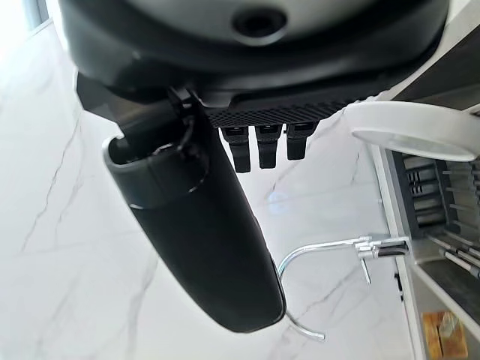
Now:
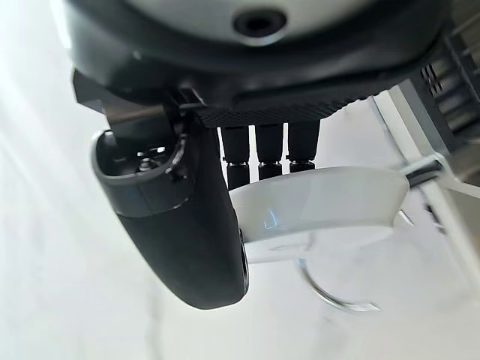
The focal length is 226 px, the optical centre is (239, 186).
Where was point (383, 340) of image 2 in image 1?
out of view
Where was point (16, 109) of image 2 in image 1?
hidden
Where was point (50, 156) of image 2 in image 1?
hidden
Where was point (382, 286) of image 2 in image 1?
[340, 325]
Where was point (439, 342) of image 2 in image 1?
out of view
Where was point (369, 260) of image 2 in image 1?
[336, 300]
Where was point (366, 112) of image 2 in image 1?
[370, 183]
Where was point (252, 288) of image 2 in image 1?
hidden
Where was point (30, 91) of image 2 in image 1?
hidden
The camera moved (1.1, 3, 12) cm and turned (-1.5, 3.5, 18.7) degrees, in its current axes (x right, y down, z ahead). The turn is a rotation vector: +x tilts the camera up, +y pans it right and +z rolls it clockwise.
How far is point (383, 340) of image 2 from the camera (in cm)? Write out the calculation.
In image 1: out of view, so can't triangulate
Estimated depth ≈ 55.7 cm
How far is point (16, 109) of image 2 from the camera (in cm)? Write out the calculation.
In image 1: hidden, so can't triangulate
Estimated depth ≈ 56.2 cm
